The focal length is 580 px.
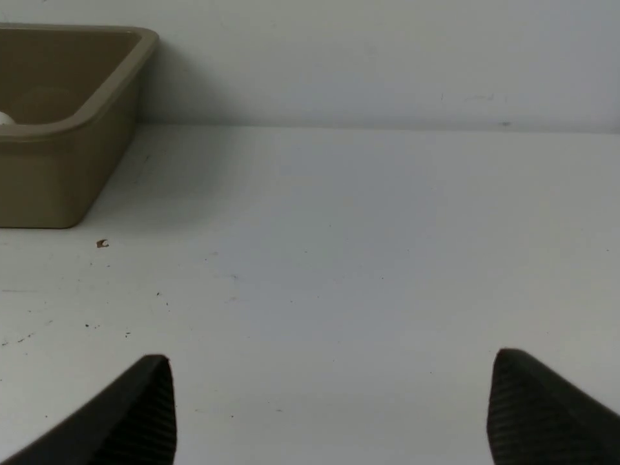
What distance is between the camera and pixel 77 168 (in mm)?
398

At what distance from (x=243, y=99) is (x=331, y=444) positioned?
1.260 ft

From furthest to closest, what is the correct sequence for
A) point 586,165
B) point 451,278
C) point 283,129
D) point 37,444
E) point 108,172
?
point 283,129 → point 586,165 → point 108,172 → point 451,278 → point 37,444

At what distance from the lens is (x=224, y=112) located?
0.59 meters

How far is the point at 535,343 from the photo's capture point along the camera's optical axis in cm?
34.4

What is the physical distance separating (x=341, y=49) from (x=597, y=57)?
0.24 meters

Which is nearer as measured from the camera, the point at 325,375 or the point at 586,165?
the point at 325,375

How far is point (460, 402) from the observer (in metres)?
0.31

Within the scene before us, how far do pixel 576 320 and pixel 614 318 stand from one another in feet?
0.08

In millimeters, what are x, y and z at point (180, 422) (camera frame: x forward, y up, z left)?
(294, -95, 65)

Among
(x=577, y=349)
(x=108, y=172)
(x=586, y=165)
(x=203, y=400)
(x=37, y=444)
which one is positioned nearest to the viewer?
(x=37, y=444)

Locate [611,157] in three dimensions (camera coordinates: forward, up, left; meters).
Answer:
(0.546, 0.070, -0.280)

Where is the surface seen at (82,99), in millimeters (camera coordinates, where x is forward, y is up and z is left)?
(553, 124, 212)

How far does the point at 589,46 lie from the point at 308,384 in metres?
0.43

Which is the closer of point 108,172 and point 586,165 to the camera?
point 108,172

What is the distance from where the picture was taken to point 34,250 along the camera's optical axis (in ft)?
1.34

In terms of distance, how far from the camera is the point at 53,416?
29.6 cm

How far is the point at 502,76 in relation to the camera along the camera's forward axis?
0.56 m

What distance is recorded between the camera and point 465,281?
391 millimetres

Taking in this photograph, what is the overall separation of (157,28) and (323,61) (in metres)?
0.15

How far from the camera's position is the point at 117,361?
0.33 meters

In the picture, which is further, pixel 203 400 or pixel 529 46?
pixel 529 46

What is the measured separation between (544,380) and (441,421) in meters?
0.21
